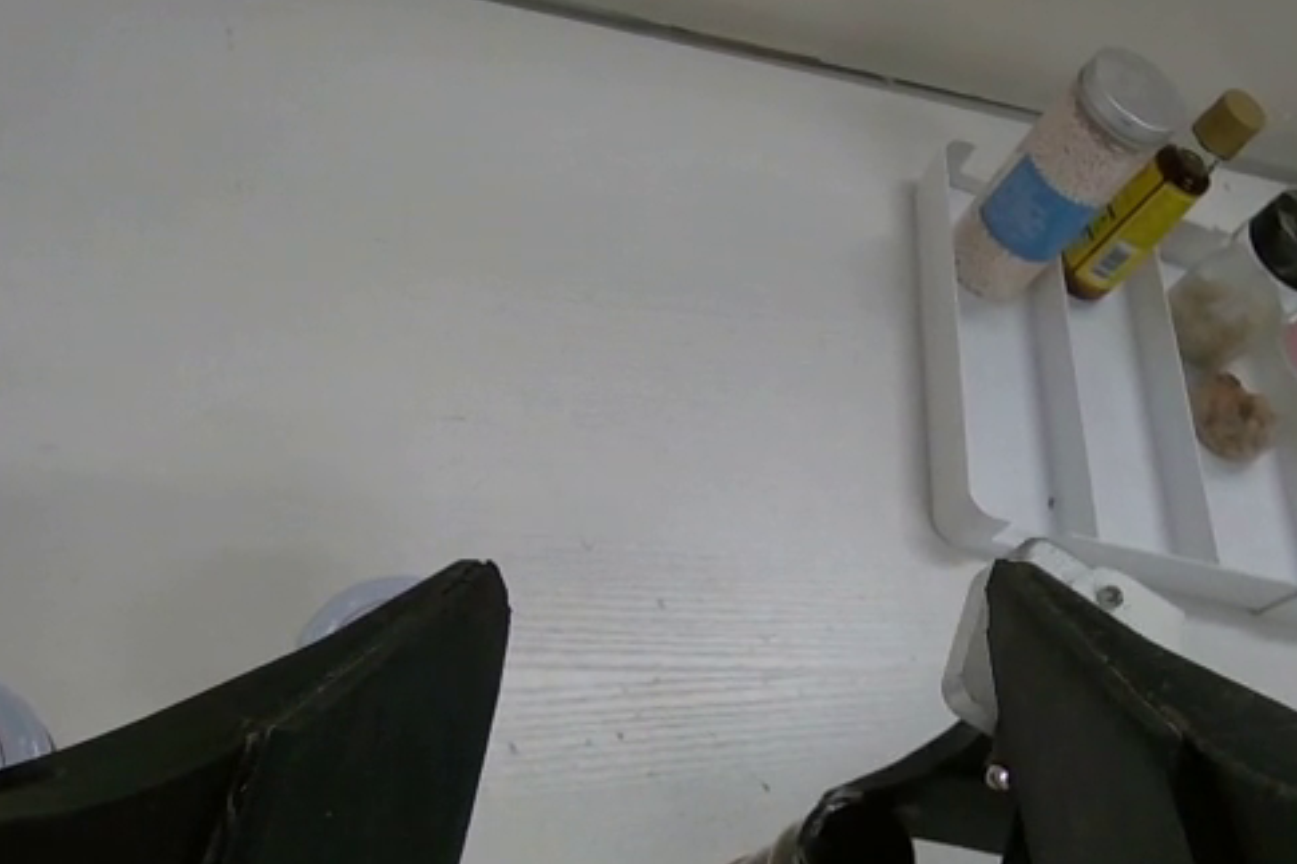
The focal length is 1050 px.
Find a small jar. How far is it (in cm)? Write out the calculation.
Location: (1119, 111)
Endpoints: (1021, 140), (1098, 211)
Span in pixels = √((1098 - 1021)² + (211 - 140)²) = 105 px
Actual span ≈ 5.6 cm
Depth = focal length × actual span / span in pixels = 1050 × 5.6 / 105 = 56.0 cm
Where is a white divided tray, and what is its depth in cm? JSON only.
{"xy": [1060, 432], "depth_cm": 59.6}
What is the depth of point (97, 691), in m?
0.359
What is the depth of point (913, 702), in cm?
48.8
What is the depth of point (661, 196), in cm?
57.1
